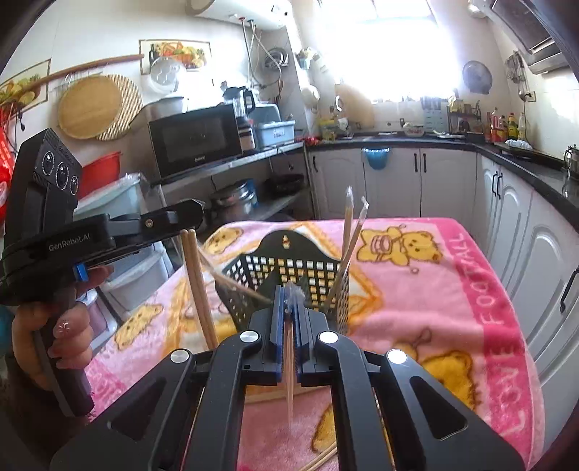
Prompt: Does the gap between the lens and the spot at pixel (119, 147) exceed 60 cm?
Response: yes

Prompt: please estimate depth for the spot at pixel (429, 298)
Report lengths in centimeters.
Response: 32.5 cm

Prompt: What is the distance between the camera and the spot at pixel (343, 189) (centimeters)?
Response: 163.5 cm

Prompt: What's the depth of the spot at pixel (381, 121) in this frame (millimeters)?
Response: 1689 mm

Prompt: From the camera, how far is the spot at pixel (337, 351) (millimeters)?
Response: 72 mm

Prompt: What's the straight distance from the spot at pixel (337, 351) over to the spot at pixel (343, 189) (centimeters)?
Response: 166.9 cm

